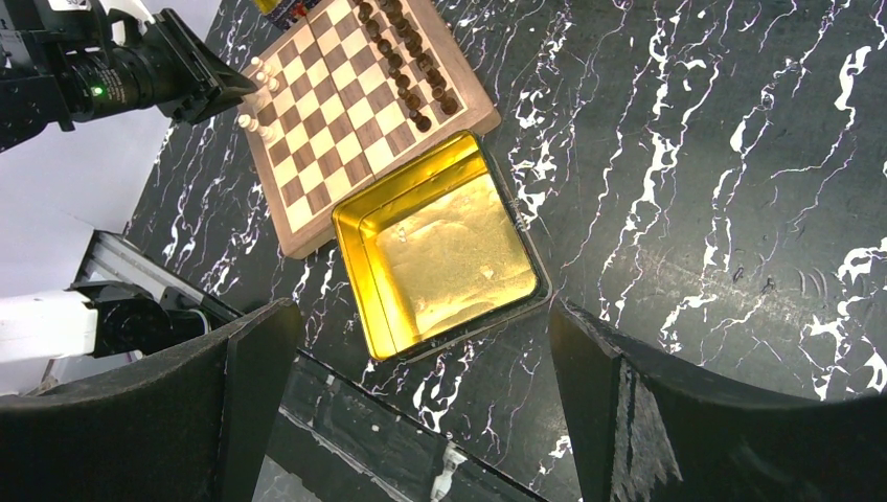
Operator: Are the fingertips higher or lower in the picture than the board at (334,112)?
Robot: lower
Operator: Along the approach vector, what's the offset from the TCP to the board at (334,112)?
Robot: around 38.8 centimetres
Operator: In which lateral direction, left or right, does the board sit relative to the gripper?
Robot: left
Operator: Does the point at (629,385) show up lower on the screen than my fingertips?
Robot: yes
